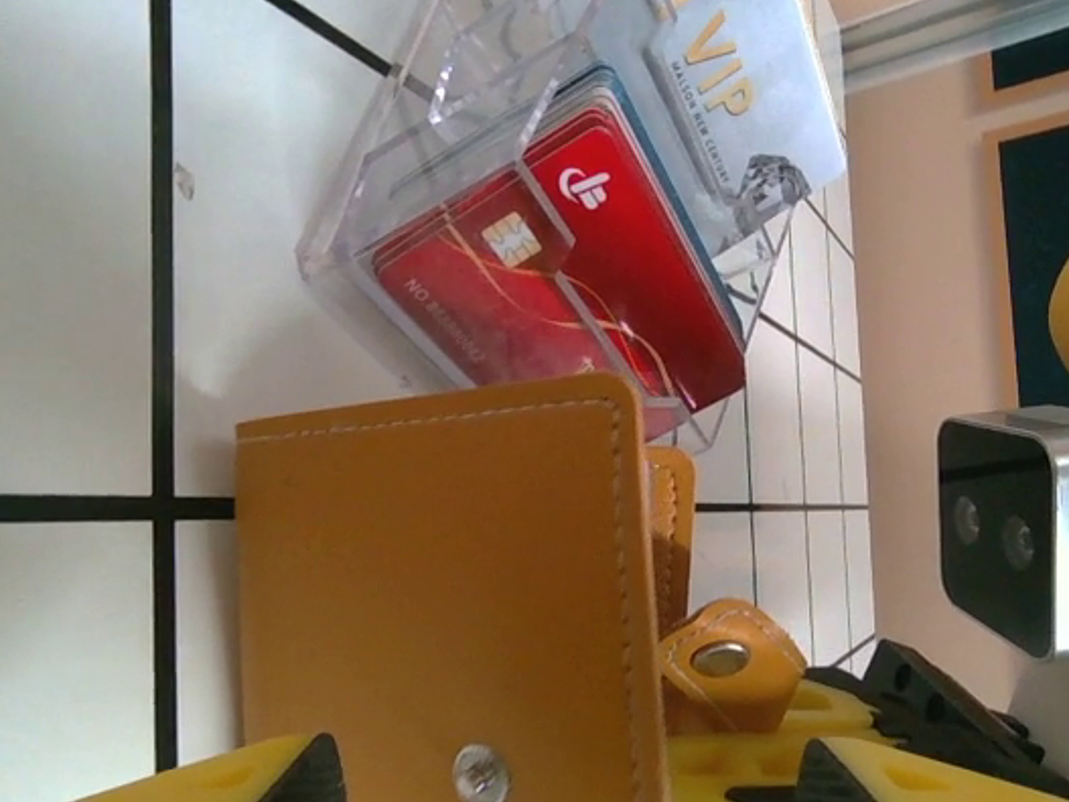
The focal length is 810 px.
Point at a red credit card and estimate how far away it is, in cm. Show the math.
Position in the image: (483, 273)
Opposite edges: (467, 372), (683, 231)
Apparent size = sqrt((683 - 467)^2 + (372 - 231)^2) = 258 px
Real size ≈ 5.7 cm
Distance = focal length * real size / apparent size = 810 * 5.7 / 258 = 17.9 cm
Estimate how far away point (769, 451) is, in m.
0.416
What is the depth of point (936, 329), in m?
0.669
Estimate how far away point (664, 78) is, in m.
0.195
